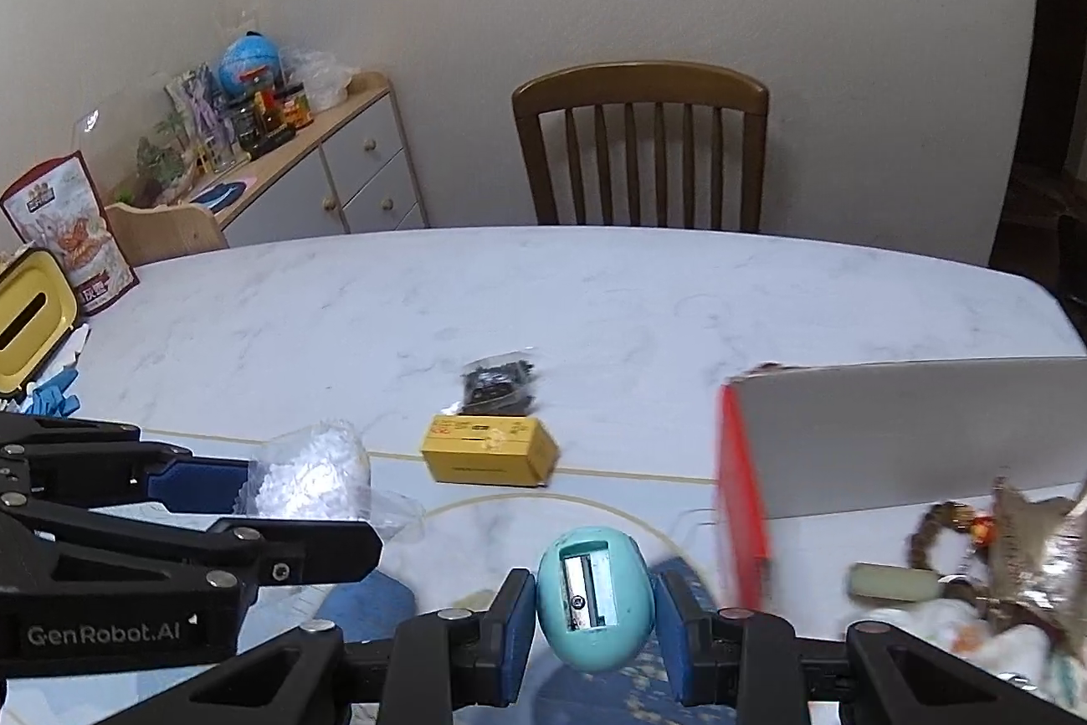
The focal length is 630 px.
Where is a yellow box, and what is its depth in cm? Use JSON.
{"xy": [463, 449], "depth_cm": 36.8}
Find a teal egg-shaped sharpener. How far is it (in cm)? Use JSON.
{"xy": [592, 588], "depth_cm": 13.6}
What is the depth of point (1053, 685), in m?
0.226
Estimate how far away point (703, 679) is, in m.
0.096
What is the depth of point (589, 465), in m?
0.391
